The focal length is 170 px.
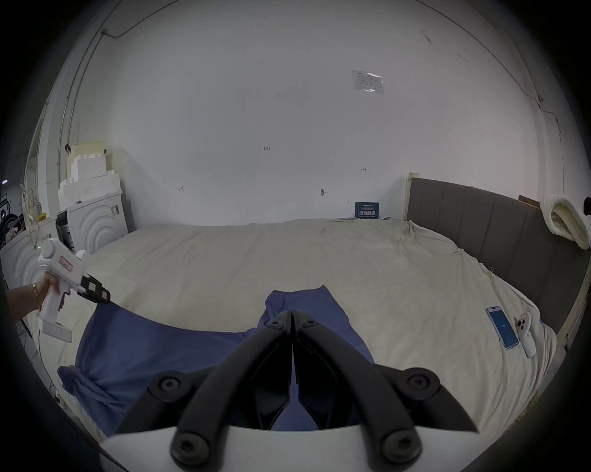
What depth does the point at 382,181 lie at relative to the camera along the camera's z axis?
3.415ft

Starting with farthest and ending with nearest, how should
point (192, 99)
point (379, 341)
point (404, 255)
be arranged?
1. point (192, 99)
2. point (404, 255)
3. point (379, 341)

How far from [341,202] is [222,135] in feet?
2.92

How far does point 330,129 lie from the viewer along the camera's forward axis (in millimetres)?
933

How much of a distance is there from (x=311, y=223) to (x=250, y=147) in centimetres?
61.1

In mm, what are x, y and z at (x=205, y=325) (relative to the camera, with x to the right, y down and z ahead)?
(-201, 198, 326)

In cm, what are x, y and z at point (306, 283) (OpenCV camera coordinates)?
(3.1, 13.2, 47.7)

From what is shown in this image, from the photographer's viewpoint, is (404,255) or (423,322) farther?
(404,255)

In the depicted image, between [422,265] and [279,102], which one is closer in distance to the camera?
[422,265]

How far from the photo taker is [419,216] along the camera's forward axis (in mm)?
856

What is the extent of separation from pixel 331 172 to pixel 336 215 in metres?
0.29

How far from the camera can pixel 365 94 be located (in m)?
0.83

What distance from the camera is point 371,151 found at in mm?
973

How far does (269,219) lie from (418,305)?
962 mm

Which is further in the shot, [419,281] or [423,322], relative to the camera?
[419,281]

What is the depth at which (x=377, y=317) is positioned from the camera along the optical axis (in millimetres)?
343

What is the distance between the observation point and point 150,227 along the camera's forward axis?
1032 mm

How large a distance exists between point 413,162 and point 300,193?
32.94 inches

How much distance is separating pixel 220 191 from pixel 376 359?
3.817ft

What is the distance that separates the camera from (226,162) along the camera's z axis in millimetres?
1000

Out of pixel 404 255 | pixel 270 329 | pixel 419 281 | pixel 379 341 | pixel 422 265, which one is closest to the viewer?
pixel 270 329

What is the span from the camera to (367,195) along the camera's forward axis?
42.37 inches

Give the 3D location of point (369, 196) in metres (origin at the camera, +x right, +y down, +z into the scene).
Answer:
(0.493, -0.269, 1.078)
